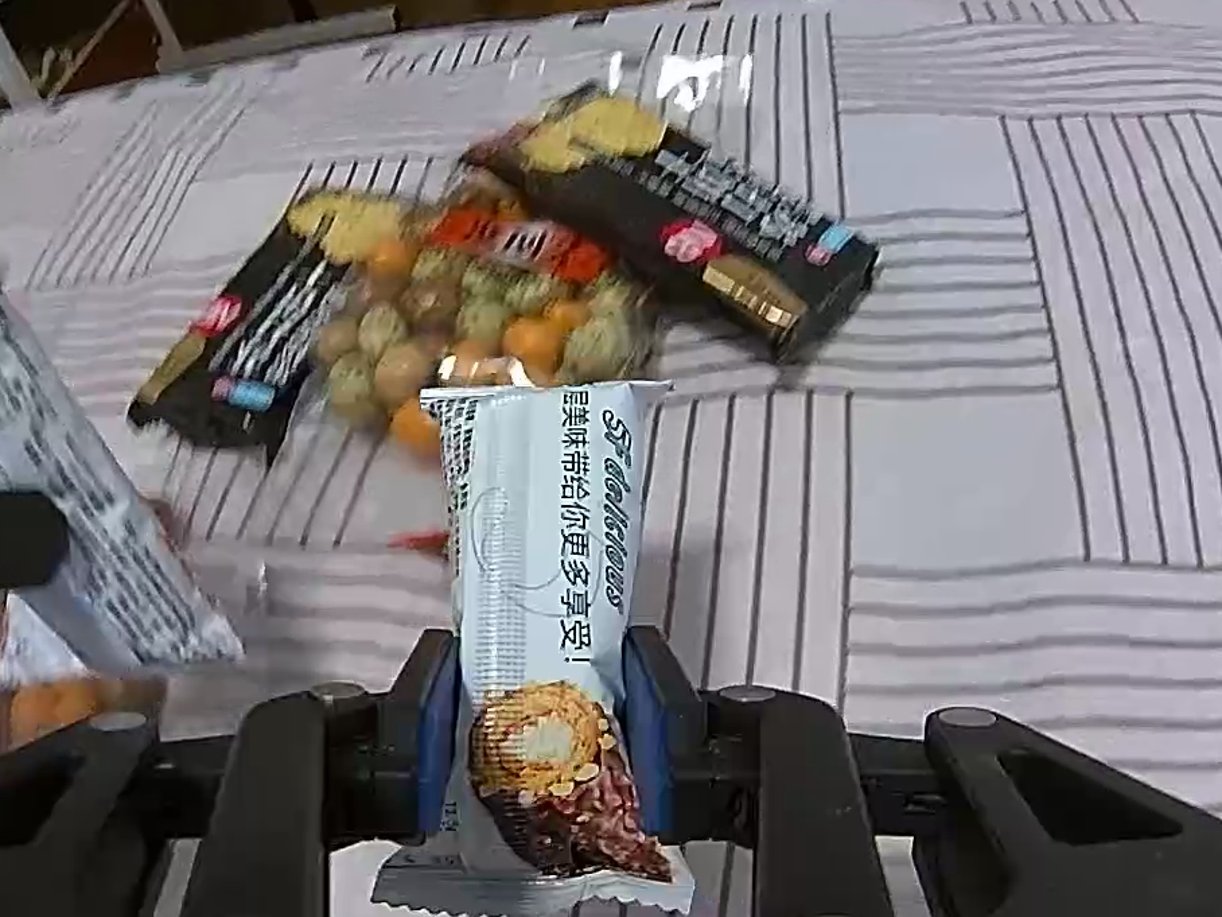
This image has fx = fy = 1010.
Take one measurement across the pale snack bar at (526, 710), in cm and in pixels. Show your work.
Physical size: about 7.0 cm
Endpoints: (514, 388), (535, 915)
Size in pixels = sqrt((535 - 514)^2 + (915 - 388)^2) = 527 px
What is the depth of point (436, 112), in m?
0.412
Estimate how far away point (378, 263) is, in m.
0.306
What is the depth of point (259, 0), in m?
1.413
